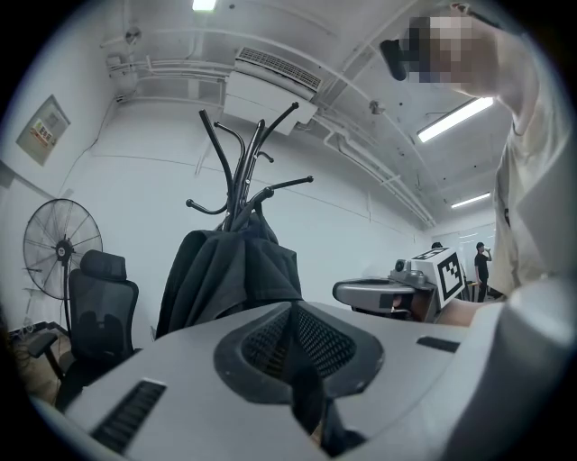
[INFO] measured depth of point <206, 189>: 46.6 inches
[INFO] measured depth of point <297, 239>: 60.6 inches
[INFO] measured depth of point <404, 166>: 98.0 inches
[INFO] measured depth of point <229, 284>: 6.3 inches
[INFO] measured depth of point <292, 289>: 8.3 inches
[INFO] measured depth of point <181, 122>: 43.9 inches
